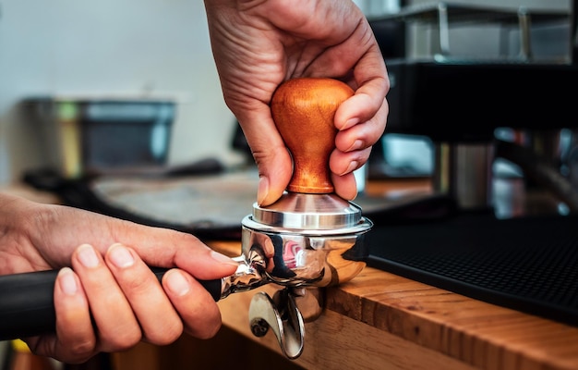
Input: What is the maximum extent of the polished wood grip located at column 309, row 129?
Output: About 6.2 centimetres.
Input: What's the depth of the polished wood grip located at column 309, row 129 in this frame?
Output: About 57.0 centimetres.
